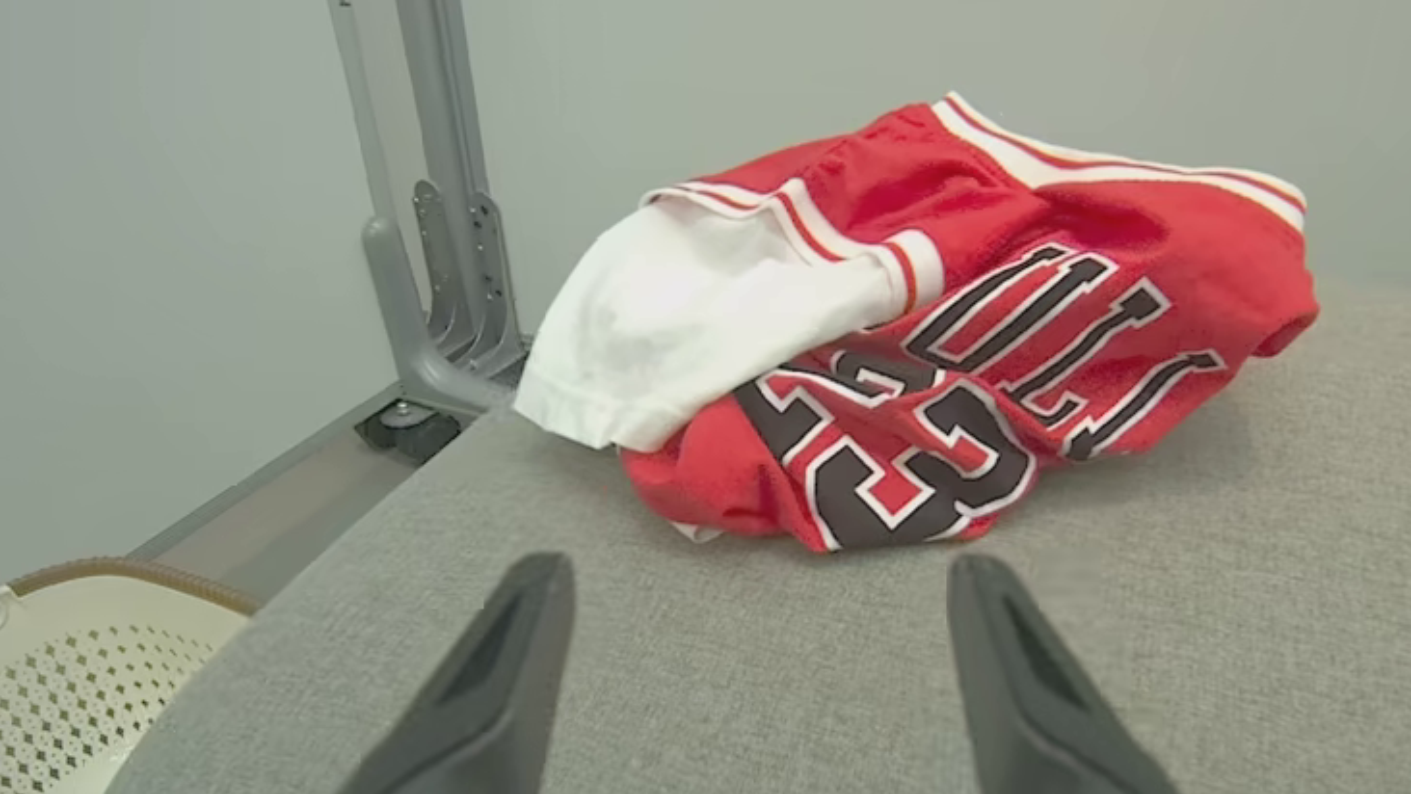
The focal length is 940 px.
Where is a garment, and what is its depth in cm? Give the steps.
Position in the image: (924, 309)
Edges: (584, 441), (1302, 200)
Apparent size = sqrt((1302 - 584)^2 + (441 - 200)^2) = 757 px
True size ≈ 23.7 cm
Distance = focal length * true size / apparent size = 940 * 23.7 / 757 = 29.4 cm
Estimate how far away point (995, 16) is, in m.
0.72
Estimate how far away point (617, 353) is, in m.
0.31
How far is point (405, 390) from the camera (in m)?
0.95
